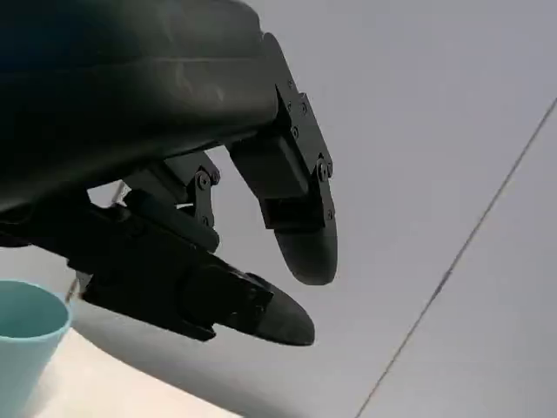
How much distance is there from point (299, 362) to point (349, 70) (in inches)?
12.77

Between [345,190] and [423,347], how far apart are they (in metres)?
0.193

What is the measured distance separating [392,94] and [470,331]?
0.862 ft

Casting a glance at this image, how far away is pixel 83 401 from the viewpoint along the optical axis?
0.323 metres

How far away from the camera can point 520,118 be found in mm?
333

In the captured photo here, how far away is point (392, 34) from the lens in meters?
0.336

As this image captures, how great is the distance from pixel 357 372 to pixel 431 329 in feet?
0.312

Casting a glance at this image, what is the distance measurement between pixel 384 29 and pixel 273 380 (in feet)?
1.318

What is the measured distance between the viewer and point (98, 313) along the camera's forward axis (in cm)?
42.4

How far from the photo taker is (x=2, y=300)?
284mm

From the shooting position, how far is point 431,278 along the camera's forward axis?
1.185 ft

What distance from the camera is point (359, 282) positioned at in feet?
1.218

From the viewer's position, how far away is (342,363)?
0.386 metres

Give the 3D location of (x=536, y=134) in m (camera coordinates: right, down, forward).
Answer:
(0.249, -0.075, 0.333)

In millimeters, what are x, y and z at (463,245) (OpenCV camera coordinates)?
(187, 36, 353)

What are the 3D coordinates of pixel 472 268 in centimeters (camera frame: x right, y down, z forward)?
(19.6, 6.1, 35.4)

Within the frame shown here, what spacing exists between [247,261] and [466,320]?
0.795ft

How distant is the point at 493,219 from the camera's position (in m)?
0.346
